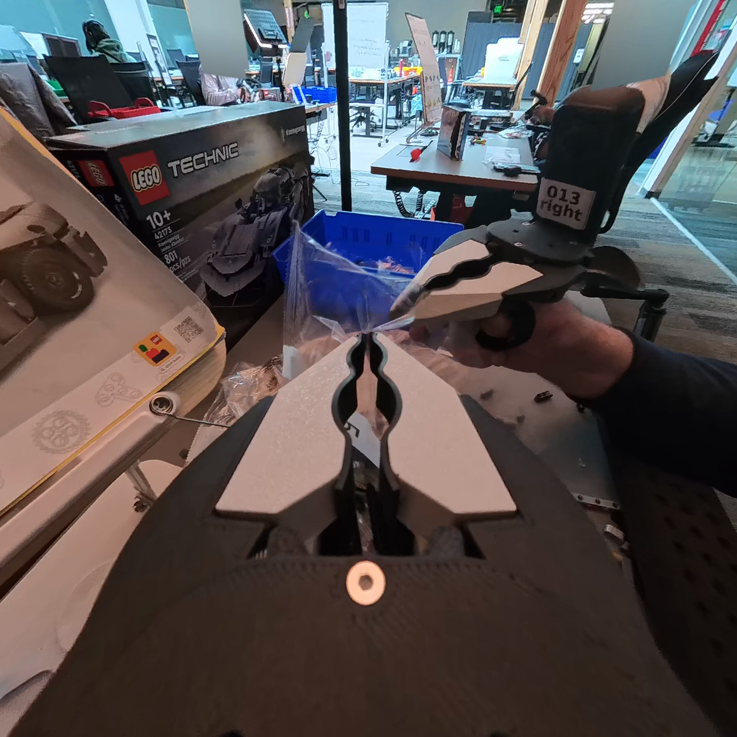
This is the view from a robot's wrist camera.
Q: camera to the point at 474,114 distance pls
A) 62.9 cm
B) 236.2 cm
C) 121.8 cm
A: B
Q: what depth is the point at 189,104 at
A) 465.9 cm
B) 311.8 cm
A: B
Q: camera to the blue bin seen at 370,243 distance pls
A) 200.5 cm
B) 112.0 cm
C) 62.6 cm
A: C
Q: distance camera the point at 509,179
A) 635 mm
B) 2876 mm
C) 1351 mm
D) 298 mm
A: C
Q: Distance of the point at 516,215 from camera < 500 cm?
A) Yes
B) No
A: A
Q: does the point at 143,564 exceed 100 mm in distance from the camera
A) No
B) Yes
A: A
